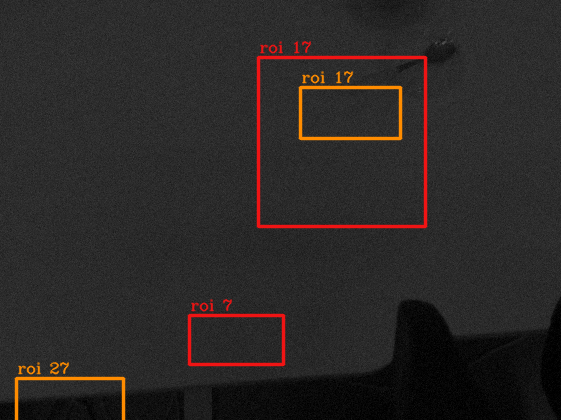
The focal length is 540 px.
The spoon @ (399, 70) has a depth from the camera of 581 mm.
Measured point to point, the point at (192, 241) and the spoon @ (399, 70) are 288 mm apart.
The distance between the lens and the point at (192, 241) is 507 mm.
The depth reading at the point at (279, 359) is 462 mm.
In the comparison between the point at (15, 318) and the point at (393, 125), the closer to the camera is the point at (15, 318).
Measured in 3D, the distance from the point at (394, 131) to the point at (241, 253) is 203 mm.
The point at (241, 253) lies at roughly 502 mm from the camera.
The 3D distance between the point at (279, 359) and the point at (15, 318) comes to 237 mm.
